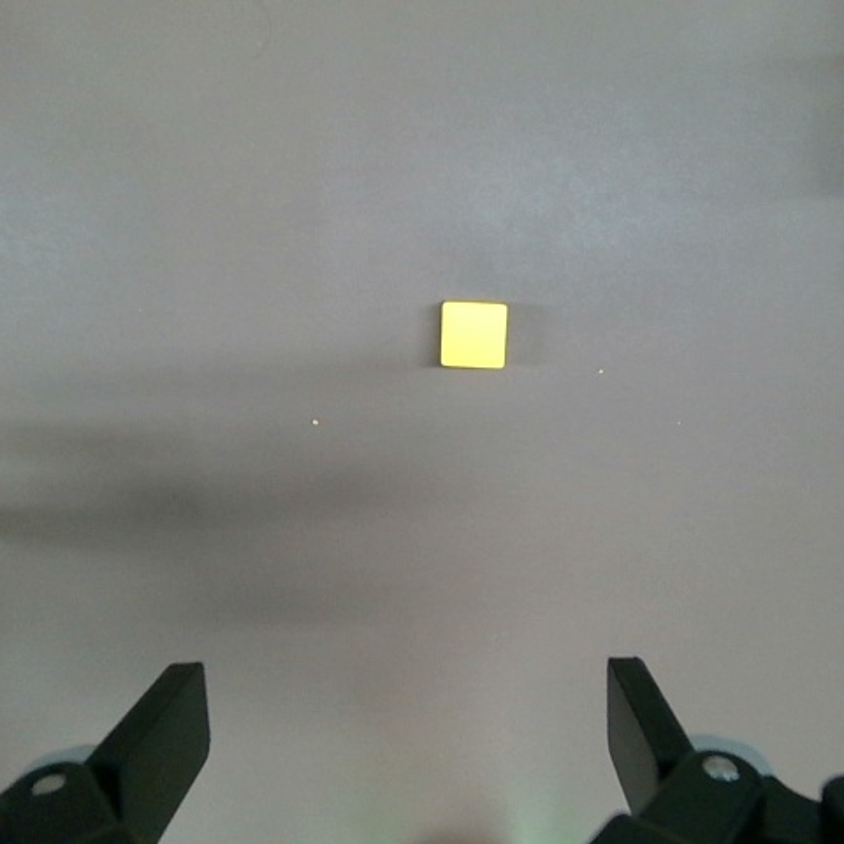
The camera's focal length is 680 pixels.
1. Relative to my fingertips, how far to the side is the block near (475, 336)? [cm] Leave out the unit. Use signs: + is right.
3
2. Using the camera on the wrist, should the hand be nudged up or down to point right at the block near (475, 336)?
up
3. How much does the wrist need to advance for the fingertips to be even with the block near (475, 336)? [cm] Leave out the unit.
37
